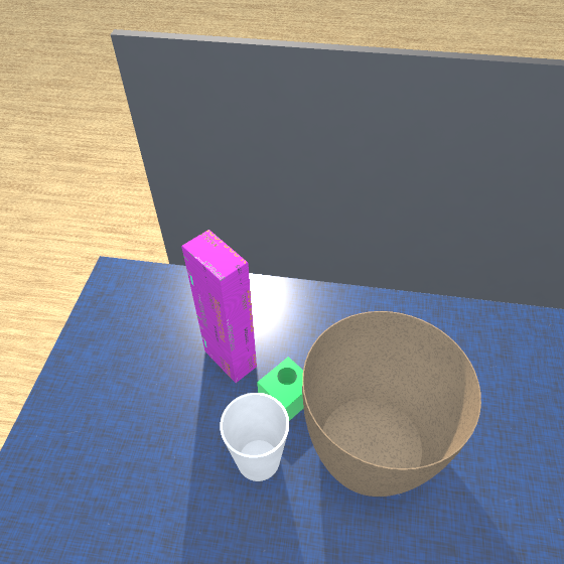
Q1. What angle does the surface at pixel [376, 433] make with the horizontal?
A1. 0 degrees

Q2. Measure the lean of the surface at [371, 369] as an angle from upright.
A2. 12 degrees

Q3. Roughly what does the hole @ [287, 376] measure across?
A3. 1 inch

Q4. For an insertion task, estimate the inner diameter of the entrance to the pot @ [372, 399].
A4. 8 inches

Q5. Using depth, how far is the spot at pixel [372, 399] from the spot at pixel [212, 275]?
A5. 13 inches

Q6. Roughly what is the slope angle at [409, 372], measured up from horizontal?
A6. 79 degrees

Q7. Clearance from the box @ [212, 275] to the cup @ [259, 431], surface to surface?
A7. 3 inches

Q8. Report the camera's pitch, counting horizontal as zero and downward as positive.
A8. 50 degrees

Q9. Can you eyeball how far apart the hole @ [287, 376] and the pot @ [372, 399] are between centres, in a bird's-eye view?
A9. 6 inches

